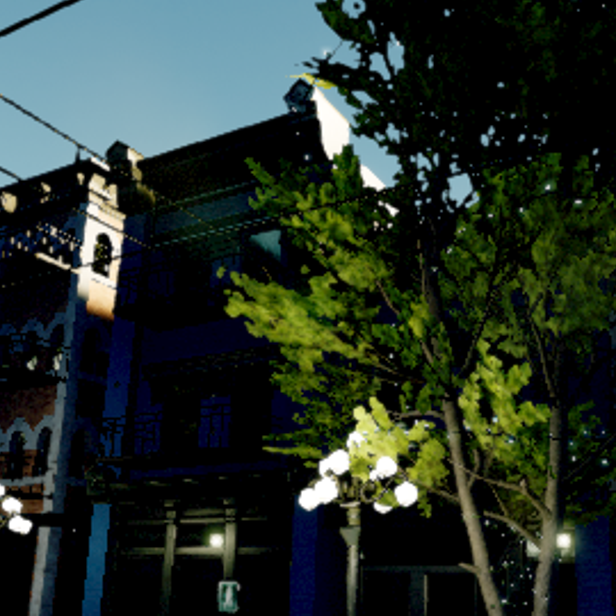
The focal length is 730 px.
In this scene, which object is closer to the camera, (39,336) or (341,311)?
(341,311)

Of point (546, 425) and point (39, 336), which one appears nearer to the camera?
point (546, 425)

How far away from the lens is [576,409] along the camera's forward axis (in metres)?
8.90

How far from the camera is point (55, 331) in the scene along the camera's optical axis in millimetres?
18829

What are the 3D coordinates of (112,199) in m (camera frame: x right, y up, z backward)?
(-4.78, 2.57, -20.13)

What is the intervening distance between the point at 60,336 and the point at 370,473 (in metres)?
12.4

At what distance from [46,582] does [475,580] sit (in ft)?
31.7

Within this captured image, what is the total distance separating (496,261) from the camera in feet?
24.9

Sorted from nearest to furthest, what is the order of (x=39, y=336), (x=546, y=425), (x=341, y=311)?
(x=341, y=311)
(x=546, y=425)
(x=39, y=336)

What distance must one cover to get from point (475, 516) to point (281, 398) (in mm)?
6863

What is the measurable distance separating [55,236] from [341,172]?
12468 millimetres

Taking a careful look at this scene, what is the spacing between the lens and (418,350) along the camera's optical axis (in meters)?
7.05

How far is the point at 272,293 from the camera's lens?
8247 millimetres

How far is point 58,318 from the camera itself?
1877cm

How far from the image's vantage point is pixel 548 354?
8.26 m

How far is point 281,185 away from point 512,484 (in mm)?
4621

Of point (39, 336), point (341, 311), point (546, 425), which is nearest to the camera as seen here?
point (341, 311)

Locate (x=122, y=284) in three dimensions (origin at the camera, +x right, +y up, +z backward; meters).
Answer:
(-3.65, 0.35, -15.77)

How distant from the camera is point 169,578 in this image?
552 inches

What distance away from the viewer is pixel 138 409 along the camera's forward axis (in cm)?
1615

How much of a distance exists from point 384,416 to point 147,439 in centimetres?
857

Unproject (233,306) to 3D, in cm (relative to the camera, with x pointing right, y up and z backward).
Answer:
(-80, -5, -872)
